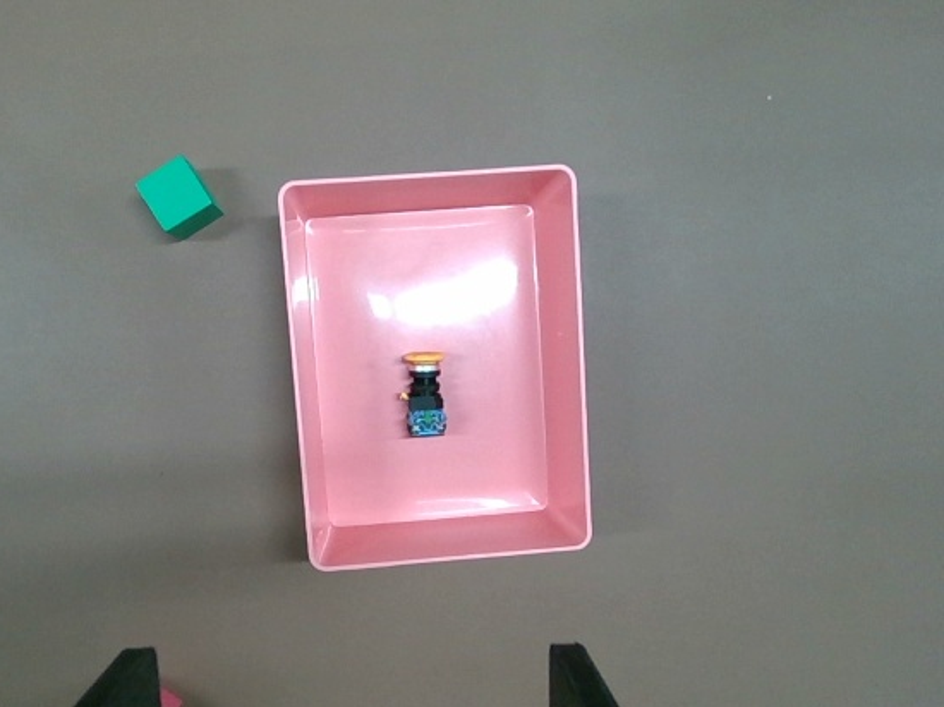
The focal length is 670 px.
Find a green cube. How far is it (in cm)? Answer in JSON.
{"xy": [175, 193], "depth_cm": 57.2}
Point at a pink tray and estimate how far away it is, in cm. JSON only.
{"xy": [453, 261], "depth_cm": 63.1}
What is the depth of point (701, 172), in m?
0.632
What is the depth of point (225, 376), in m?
0.637
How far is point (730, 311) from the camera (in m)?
0.647
